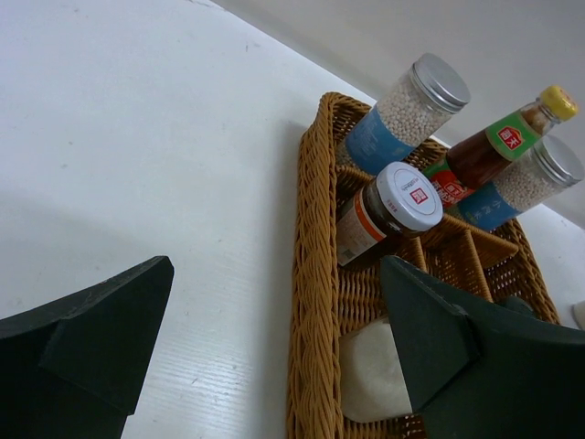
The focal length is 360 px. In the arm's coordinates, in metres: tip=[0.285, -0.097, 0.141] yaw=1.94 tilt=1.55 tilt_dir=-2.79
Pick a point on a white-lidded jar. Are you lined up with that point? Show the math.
White-lidded jar: at (430, 93)
Spot straight below the gripper: (184, 352)
Gap right in the image: about 0.127 m
Gap up in the image: about 0.187 m
Image right, in the arm's axes = (cos(yaw), sin(yaw)) = (cos(1.94), sin(1.94)) = (-0.361, 0.933)
Image up, in the arm's axes = (-sin(yaw), cos(yaw)) = (-0.933, -0.361)
Move = gap right * image right + gap up * image up = 0.127 * (-0.361, 0.933) + 0.187 * (-0.933, -0.361) = (-0.220, 0.051) m
Goal = tip + move = (0.285, -0.097) + (-0.220, 0.051) = (0.065, -0.046) m
Distance to move = sqrt((-0.220)^2 + 0.051^2) = 0.226 m
Lined up (within 0.02 m)? 0.226 >= 0.02, so no
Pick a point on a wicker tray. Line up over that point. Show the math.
Wicker tray: at (492, 265)
Spot straight below the gripper: (184, 352)
Gap right in the image: about 0.349 m
Gap up in the image: about 0.150 m
Image right, in the arm's axes = (cos(yaw), sin(yaw)) = (cos(1.94), sin(1.94)) = (-0.361, 0.933)
Image up, in the arm's axes = (-sin(yaw), cos(yaw)) = (-0.933, -0.361)
Move = gap right * image right + gap up * image up = 0.349 * (-0.361, 0.933) + 0.150 * (-0.933, -0.361) = (-0.266, 0.271) m
Goal = tip + move = (0.285, -0.097) + (-0.266, 0.271) = (0.019, 0.174) m
Distance to move = sqrt((-0.266)^2 + 0.271^2) = 0.380 m
Lined up before the move (within 0.02 m)? 0.380 >= 0.02, so no
